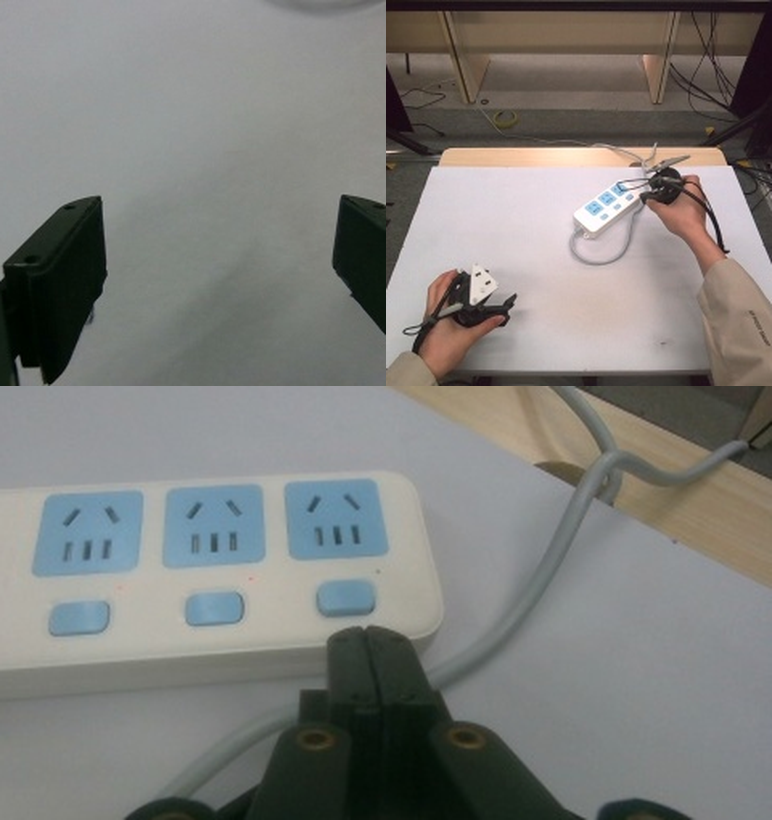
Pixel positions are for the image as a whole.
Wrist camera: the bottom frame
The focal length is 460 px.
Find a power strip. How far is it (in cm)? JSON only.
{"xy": [171, 580], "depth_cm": 15.0}
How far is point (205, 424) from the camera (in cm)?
22.0
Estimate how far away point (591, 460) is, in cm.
25.0
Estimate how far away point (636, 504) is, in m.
0.237
